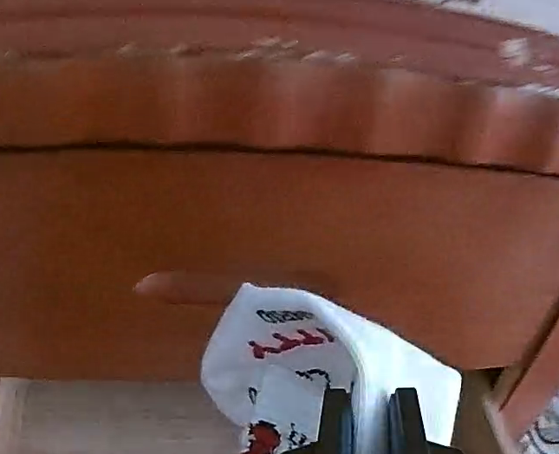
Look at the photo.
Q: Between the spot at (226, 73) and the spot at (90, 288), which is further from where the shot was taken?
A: the spot at (90, 288)
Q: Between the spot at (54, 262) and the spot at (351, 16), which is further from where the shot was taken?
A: the spot at (54, 262)
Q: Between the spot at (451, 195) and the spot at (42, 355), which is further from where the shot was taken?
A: the spot at (42, 355)
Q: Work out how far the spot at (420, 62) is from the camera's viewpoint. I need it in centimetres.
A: 16.4 cm
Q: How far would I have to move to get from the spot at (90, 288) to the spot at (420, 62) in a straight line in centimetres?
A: 17.9 cm
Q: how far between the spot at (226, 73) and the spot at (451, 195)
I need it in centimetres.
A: 11.4 cm
